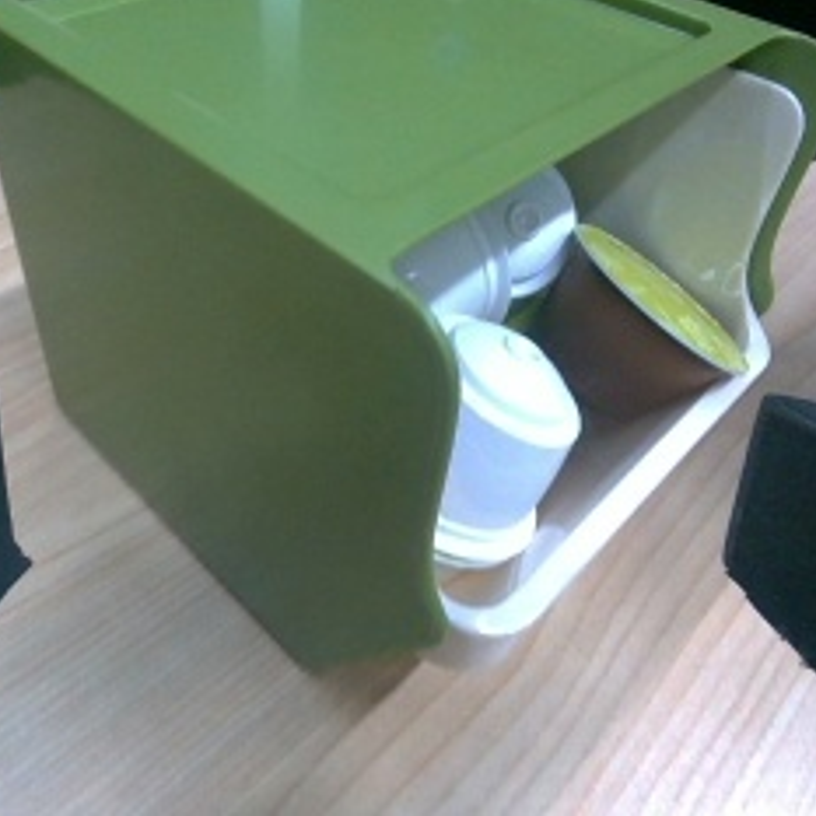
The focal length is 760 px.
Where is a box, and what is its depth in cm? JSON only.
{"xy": [253, 124], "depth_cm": 13.4}
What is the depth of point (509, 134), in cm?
13.5
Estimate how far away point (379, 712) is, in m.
0.190
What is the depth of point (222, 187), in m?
0.118
